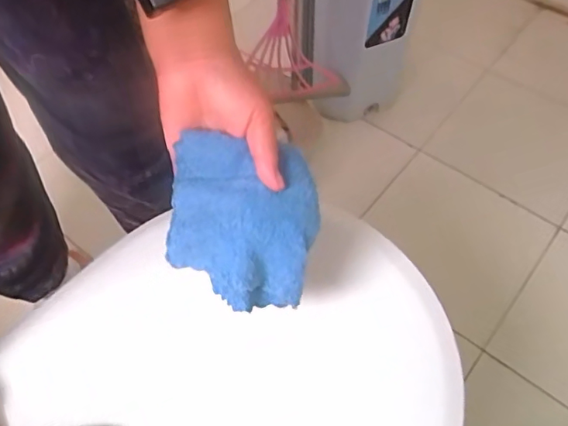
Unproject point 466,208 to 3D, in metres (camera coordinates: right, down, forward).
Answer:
(0.362, -0.008, 1.060)

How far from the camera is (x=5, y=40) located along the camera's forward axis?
0.496m

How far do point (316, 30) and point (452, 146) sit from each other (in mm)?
373

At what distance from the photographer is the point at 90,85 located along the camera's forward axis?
531 millimetres

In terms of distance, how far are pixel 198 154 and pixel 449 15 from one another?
105.4cm

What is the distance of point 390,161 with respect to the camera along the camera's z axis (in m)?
1.154

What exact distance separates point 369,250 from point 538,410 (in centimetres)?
53.3

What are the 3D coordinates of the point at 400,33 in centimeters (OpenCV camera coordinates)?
(21.7, -33.5, 99.4)

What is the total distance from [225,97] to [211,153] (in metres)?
0.043

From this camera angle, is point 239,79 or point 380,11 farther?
point 380,11

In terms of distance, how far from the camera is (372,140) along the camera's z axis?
1181 mm

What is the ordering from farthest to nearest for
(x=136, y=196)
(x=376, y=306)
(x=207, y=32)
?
(x=136, y=196) → (x=376, y=306) → (x=207, y=32)

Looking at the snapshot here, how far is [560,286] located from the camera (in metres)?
0.974

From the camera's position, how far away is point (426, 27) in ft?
3.989

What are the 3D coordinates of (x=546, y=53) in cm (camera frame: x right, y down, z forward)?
(60.9, -37.1, 124.7)

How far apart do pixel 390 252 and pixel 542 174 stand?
71.3 cm

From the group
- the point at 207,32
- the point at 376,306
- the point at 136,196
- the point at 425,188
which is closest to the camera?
the point at 207,32

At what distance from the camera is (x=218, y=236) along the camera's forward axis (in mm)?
376

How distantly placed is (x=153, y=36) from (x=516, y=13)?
3.754 feet

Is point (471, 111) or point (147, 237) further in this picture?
point (471, 111)

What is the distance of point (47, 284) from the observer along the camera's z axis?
0.788 metres

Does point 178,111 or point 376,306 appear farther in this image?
point 376,306

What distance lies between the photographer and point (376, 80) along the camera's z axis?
1151mm
